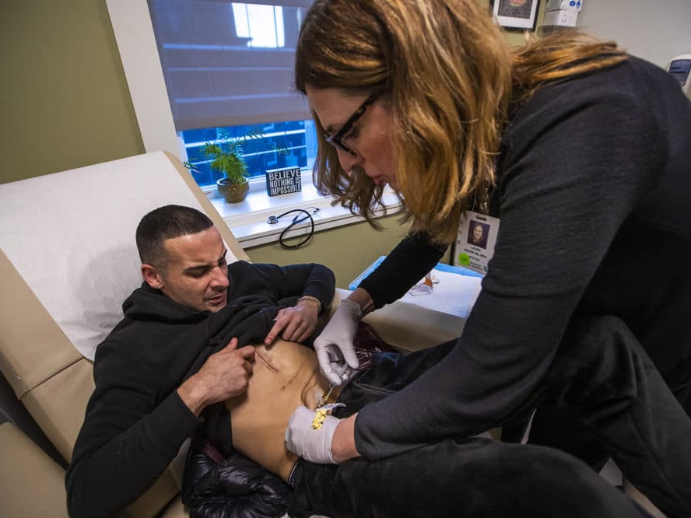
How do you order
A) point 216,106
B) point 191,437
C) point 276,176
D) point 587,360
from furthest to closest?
point 276,176
point 216,106
point 191,437
point 587,360

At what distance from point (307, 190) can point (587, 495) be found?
1.91m

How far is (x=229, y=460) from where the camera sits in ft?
3.08

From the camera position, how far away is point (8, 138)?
1.30 metres

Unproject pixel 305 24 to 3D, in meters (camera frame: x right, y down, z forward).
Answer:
(-0.06, -0.37, 0.61)

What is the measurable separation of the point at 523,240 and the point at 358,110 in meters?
0.32

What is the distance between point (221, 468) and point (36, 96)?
132 centimetres

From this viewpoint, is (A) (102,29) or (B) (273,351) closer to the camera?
(B) (273,351)

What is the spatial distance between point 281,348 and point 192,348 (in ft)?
0.77

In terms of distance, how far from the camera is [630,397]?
2.14ft

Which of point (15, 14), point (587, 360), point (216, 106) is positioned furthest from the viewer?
point (216, 106)

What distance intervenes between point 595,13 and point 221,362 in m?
2.79

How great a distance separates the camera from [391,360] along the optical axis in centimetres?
106

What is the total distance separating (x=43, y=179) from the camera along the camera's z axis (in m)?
1.16

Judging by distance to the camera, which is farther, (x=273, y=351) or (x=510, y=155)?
(x=273, y=351)

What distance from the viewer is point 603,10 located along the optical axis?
7.32 ft

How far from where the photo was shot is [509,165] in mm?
572

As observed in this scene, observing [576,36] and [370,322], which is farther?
[370,322]

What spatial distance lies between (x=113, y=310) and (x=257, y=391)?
1.57ft

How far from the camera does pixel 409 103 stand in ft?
1.85

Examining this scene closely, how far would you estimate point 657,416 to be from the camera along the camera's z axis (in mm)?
652

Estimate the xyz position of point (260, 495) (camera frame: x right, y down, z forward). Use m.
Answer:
(-0.19, 0.52, 0.85)

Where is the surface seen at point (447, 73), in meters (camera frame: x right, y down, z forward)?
(0.14, -0.26, 0.55)
